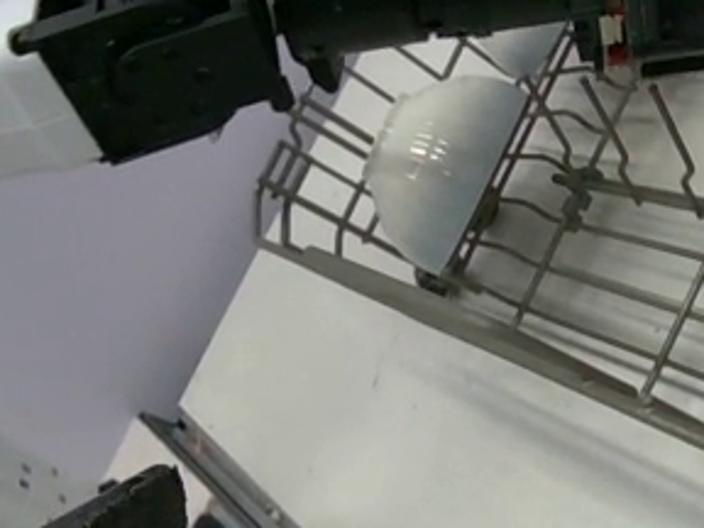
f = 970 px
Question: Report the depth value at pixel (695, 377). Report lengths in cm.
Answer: 45.5 cm

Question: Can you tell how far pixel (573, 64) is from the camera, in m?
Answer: 0.596 m

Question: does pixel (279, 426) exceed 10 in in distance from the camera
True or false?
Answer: true

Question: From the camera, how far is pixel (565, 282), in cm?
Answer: 54.8 cm

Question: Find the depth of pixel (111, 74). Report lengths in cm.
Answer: 35.1 cm

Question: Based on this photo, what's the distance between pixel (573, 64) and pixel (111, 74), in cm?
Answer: 33.4 cm

